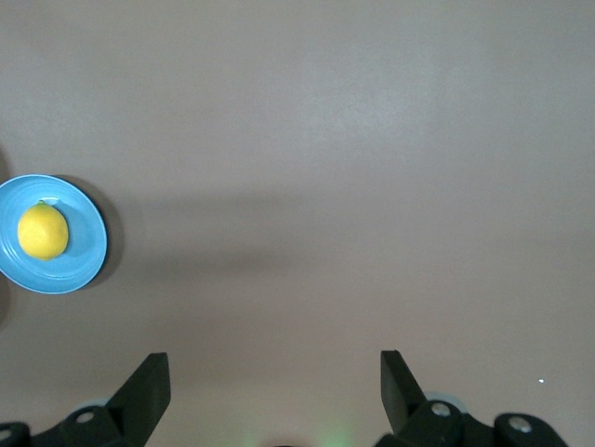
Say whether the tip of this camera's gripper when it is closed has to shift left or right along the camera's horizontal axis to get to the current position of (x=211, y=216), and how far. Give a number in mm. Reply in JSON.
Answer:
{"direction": "left", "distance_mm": 133}

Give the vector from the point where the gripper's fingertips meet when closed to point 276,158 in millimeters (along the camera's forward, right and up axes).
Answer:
(405, -26, 164)

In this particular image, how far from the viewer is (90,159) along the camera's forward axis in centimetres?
57.1

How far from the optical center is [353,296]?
2.018 feet

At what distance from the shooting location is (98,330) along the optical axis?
0.632 metres

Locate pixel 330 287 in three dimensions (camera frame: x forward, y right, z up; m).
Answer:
(0.612, 0.052, -0.106)

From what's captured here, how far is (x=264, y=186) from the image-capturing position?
22.75 inches

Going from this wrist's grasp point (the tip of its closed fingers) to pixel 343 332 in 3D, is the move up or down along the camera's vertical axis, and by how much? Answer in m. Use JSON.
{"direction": "down", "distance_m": 0.129}

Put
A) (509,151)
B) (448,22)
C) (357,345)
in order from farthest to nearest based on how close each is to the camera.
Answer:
(357,345) > (509,151) > (448,22)

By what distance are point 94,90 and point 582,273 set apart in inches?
33.41

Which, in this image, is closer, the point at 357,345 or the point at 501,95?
the point at 501,95

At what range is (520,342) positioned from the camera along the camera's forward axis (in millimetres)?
631

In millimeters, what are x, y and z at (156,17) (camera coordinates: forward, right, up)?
(529, -212, 308)

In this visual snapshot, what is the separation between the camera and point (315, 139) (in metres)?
0.562

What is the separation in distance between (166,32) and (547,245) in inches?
27.29

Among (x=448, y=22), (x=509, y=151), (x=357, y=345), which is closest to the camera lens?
(x=448, y=22)

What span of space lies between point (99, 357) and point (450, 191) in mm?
674

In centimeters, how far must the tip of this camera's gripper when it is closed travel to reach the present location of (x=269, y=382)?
53.7

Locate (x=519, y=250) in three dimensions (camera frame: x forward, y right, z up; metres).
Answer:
(0.596, 0.367, -0.042)

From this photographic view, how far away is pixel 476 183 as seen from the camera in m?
0.574

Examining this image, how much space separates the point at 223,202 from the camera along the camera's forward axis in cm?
58.4

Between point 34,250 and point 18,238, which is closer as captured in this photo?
point 34,250

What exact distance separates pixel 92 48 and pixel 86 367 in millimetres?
539

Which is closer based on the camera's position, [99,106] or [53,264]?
[99,106]

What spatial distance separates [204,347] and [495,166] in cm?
57.6

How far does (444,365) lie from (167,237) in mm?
533

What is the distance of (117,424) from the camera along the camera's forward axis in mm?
109
